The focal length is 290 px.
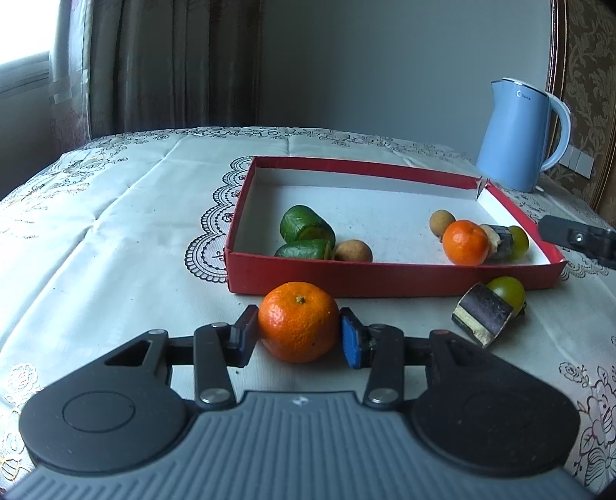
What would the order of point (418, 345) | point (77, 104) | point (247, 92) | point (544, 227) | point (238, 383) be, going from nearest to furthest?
point (418, 345), point (238, 383), point (544, 227), point (77, 104), point (247, 92)

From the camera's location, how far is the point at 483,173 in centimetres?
50.8

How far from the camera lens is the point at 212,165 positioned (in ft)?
1.258

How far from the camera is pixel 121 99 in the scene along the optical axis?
0.586 m

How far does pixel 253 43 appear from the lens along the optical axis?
1.058 meters

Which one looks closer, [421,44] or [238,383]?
[238,383]

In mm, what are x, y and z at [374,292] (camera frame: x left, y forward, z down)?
(-50, 186, 33)

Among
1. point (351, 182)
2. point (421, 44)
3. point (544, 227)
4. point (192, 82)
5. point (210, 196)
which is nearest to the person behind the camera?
point (544, 227)

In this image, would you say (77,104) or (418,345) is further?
(77,104)

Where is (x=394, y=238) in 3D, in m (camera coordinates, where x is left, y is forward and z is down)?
(-0.087, 0.257, -0.005)

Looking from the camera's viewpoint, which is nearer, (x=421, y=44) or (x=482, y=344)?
(x=482, y=344)

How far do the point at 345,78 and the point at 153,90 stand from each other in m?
0.782

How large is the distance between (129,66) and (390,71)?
0.979 meters

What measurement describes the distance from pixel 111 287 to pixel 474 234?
0.965 ft

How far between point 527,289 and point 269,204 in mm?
269

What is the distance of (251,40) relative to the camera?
1046 mm

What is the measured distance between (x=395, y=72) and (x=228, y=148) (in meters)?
0.938

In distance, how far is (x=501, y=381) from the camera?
53mm

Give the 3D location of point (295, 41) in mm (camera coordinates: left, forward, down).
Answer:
(20, 1033, -889)

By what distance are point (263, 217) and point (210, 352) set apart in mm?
195

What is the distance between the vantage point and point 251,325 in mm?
124

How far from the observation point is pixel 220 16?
33.62 inches

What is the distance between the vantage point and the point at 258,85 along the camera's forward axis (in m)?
1.179
